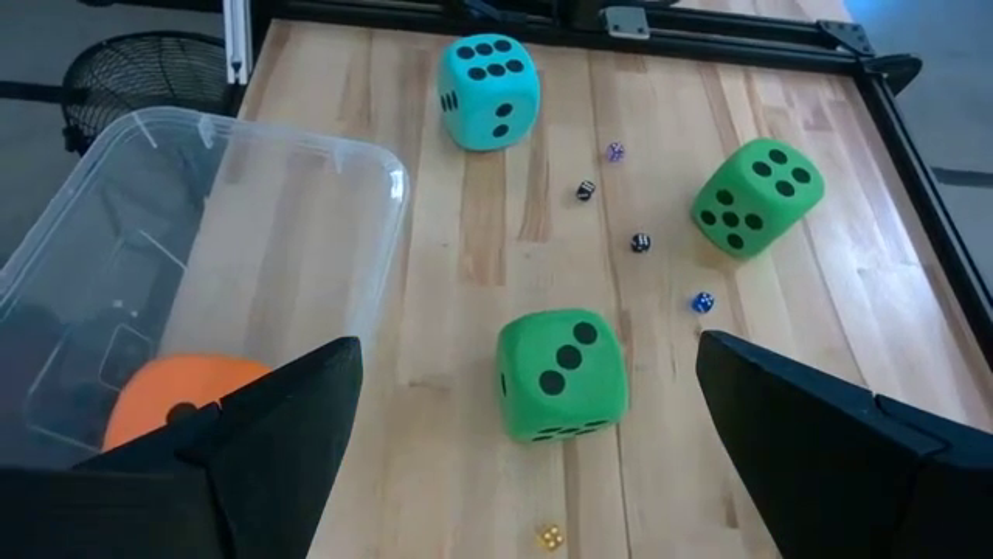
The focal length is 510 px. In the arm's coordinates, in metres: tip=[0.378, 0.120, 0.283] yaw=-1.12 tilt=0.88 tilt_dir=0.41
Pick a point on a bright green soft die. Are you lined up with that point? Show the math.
Bright green soft die: at (562, 373)
Spot straight below the gripper: (490, 506)
Error right in the image ≈ 0.043 m
Error up in the image ≈ 0.073 m
Image right, in the arm's axes = (cos(yaw), sin(yaw)) = (cos(-1.12), sin(-1.12)) = (0.436, -0.900)
Image up, in the arm's axes = (-sin(yaw), cos(yaw)) = (0.900, 0.436)
Move = error right × image right + error up × image up = 0.043 × (0.436, -0.900) + 0.073 × (0.900, 0.436) = (0.084, -0.007) m
New position = tip + move = (0.378, 0.120) + (0.084, -0.007) = (0.462, 0.113) m
Distance to move = √(0.084² + (-0.007)²) = 0.084 m
Lined up (within 0.02 m)? 0.084 ≥ 0.02, so no
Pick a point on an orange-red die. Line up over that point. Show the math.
Orange-red die: at (183, 399)
Spot straight below the gripper: (490, 506)
Error right in the image ≈ -0.184 m
Error up in the image ≈ 0.046 m
Image right, in the arm's axes = (cos(yaw), sin(yaw)) = (cos(-1.12), sin(-1.12)) = (0.436, -0.900)
Image up, in the arm's axes = (-sin(yaw), cos(yaw)) = (0.900, 0.436)
Move = error right × image right + error up × image up = -0.184 × (0.436, -0.900) + 0.046 × (0.900, 0.436) = (-0.039, 0.186) m
New position = tip + move = (0.378, 0.120) + (-0.039, 0.186) = (0.339, 0.306) m
Distance to move = √((-0.039)² + 0.186²) = 0.190 m
Lined up before the move (within 0.02 m)? 0.190 ≥ 0.02, so no
